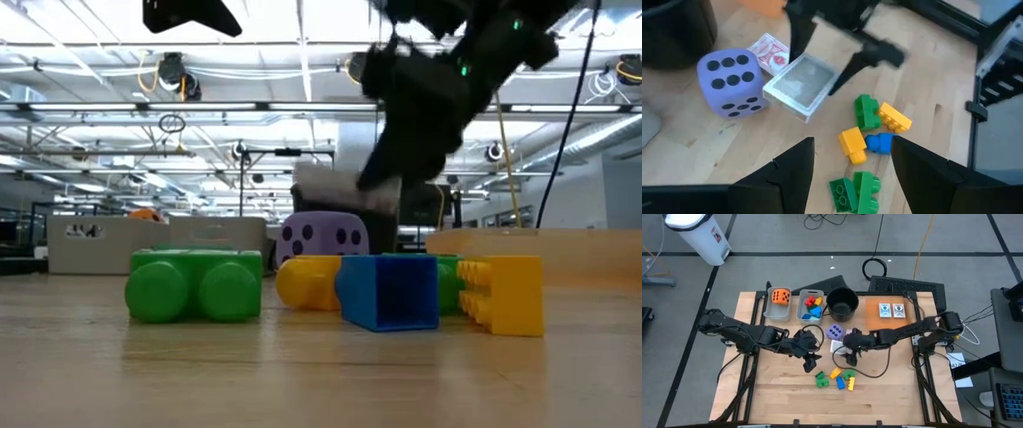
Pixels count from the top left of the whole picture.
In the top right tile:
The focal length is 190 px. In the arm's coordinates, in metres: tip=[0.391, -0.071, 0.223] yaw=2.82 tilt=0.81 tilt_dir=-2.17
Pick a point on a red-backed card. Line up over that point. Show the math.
Red-backed card: at (770, 50)
Spot straight below the gripper: (801, 176)
Error right in the picture ≈ -0.076 m
Error up in the picture ≈ 0.217 m
Picture right, in the arm's axes = (cos(yaw), sin(yaw)) = (cos(2.82), sin(2.82)) = (-0.949, 0.316)
Picture up, in the arm's axes = (-sin(yaw), cos(yaw)) = (-0.316, -0.949)
Move = error right × picture right + error up × picture up = -0.076 × (-0.949, 0.316) + 0.217 × (-0.316, -0.949) = (0.004, -0.230) m
New position = tip + move = (0.391, -0.071) + (0.004, -0.230) = (0.395, -0.301) m
Distance to move = √(0.004² + (-0.230)²) = 0.230 m
Lined up to begin with (within 0.02 m)? 0.230 ≥ 0.02, so no
